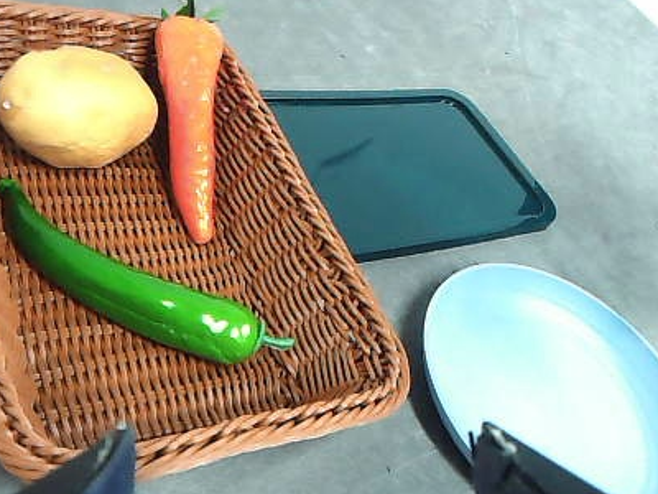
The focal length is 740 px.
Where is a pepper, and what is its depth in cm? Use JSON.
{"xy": [208, 326], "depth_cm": 35.9}
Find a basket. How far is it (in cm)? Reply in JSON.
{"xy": [58, 376], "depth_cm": 34.5}
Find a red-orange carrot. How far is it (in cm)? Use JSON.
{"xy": [189, 43], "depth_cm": 44.0}
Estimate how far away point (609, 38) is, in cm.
92.3
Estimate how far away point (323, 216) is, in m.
0.411
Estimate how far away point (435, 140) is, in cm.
61.5
